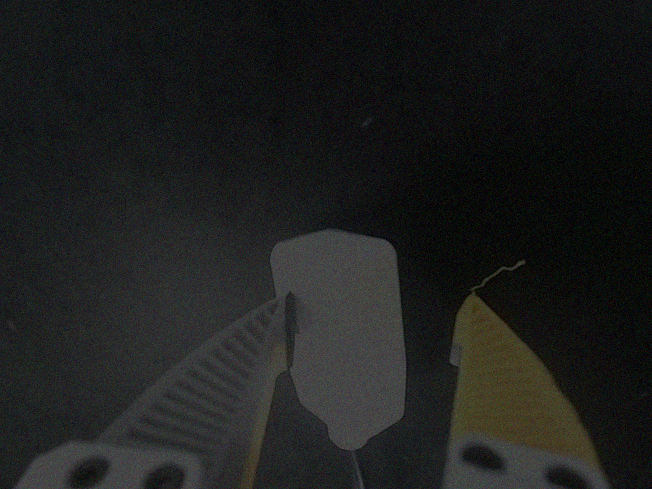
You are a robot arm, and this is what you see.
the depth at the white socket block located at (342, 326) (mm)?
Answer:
118 mm
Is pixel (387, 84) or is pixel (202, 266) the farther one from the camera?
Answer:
pixel (202, 266)
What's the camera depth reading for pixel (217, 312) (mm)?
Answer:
160 mm
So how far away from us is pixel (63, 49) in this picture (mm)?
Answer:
155 mm
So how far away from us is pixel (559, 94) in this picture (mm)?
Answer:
114 mm
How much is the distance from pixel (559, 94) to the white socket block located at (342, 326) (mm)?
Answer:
79 mm
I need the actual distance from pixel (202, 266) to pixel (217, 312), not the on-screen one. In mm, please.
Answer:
17 mm
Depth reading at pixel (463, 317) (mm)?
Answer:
122 mm
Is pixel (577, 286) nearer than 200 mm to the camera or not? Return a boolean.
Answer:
true
